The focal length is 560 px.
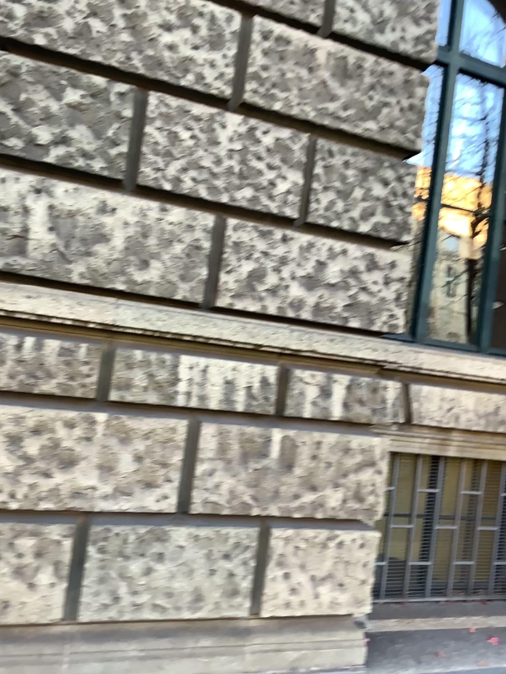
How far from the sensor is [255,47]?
2791mm

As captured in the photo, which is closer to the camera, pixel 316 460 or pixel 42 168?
pixel 42 168

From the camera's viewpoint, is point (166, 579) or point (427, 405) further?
point (427, 405)

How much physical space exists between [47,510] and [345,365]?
5.33ft

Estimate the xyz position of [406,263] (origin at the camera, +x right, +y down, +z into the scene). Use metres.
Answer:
(0.85, -0.37, 3.09)

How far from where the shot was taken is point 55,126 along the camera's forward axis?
2.51 m

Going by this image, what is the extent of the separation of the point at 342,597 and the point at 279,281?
1714mm

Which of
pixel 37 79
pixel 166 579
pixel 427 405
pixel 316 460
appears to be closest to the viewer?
pixel 37 79

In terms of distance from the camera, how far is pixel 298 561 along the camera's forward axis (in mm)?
2889

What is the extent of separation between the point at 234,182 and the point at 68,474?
1593mm

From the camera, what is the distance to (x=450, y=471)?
382 cm

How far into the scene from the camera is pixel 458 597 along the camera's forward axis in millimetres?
3811

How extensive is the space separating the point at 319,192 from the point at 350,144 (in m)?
0.32

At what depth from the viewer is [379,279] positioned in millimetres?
3027

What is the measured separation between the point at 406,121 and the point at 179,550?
256cm

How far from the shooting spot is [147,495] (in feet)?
8.65

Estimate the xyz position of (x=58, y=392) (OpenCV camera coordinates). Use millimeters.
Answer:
(-874, 282, 2520)

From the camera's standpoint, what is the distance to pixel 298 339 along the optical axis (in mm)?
2885

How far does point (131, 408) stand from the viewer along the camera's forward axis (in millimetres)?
2623

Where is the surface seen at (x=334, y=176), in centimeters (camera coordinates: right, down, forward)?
(44, -81, 295)

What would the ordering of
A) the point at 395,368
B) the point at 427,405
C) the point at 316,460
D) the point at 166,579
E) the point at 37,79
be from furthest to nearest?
1. the point at 427,405
2. the point at 395,368
3. the point at 316,460
4. the point at 166,579
5. the point at 37,79

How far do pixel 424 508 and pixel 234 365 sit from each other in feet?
6.16

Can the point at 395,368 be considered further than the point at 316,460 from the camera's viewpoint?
Yes
